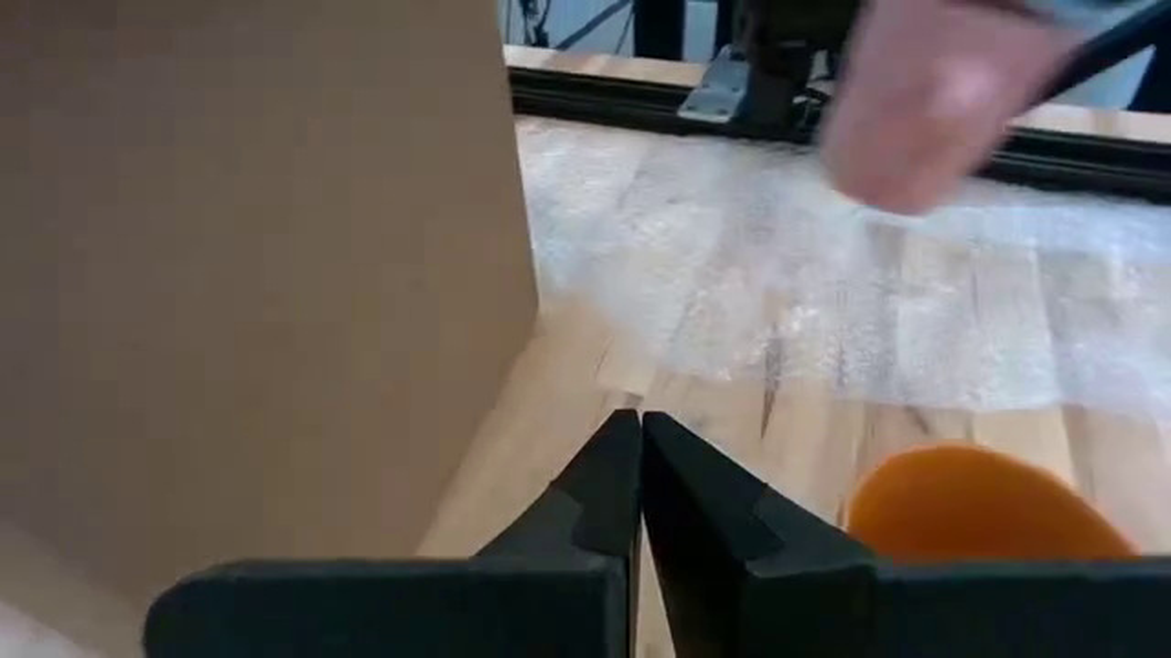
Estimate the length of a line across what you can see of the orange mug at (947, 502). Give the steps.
True size: about 8.0 cm
Edge pixels: (849, 505), (1083, 500)
Size in pixels = sqrt((1083 - 849)^2 + (505 - 500)^2) = 234 px
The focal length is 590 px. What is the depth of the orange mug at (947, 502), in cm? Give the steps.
Depth = focal length * true size / size in pixels = 590 * 8.0 / 234 = 20.2 cm
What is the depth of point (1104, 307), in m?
0.39
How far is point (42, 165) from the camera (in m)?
0.11
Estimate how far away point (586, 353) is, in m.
0.38
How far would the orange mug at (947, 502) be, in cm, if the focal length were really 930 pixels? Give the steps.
Depth = focal length * true size / size in pixels = 930 * 8.0 / 234 = 31.8 cm
